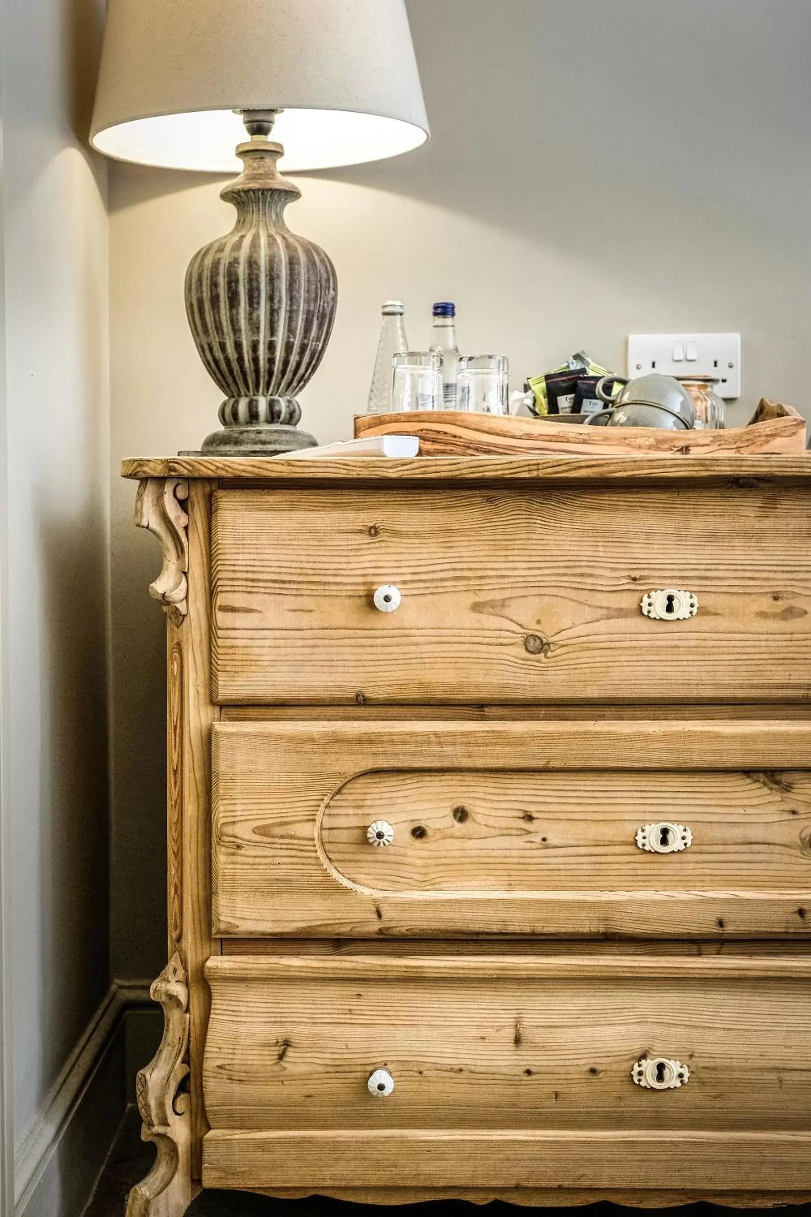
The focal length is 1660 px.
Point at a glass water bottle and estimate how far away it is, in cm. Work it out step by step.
Position in the image: (386, 357)
Opposite edges: (376, 413), (397, 301)
Size in pixels = √((397 - 376)² + (413 - 301)²) = 114 px
Real size ≈ 14.2 cm
Depth = focal length · real size / size in pixels = 1660 · 14.2 / 114 = 206.8 cm
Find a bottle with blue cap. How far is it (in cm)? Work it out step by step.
Position in the image: (446, 349)
Opposite edges: (443, 301), (451, 409)
Size in pixels = √((451 - 443)² + (409 - 301)²) = 108 px
Real size ≈ 13.5 cm
Depth = focal length · real size / size in pixels = 1660 · 13.5 / 108 = 207.5 cm
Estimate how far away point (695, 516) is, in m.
1.698
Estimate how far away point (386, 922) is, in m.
1.702
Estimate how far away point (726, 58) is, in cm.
212.9
